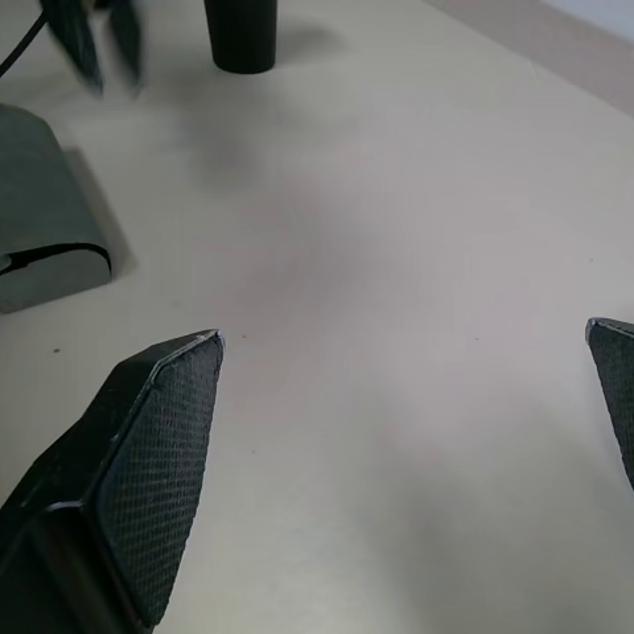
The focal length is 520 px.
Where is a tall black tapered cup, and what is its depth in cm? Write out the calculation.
Location: (239, 31)
Endpoints: (210, 37), (276, 37)
Apparent size = 276 − 210 = 66 px
True size ≈ 6.4 cm
Distance from the camera = focal length × true size / apparent size = 520 × 6.4 / 66 = 50.4 cm
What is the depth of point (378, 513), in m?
0.21
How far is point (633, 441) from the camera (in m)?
0.09
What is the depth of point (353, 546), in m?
0.20
